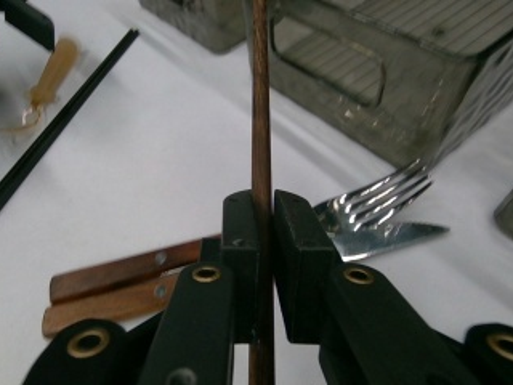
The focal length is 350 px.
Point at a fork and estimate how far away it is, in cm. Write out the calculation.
Position in the image: (353, 212)
Opposite edges: (369, 184), (386, 221)
Size in pixels = √((386 - 369)² + (221 - 184)²) = 41 px
Physical size ≈ 2.2 cm
Distance from the camera = focal length · physical size / size in pixels = 350 · 2.2 / 41 = 18.8 cm
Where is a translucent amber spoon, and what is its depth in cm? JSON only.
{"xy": [66, 53], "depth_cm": 31.7}
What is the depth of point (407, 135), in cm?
17.6
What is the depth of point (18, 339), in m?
0.176
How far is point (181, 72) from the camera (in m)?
0.288
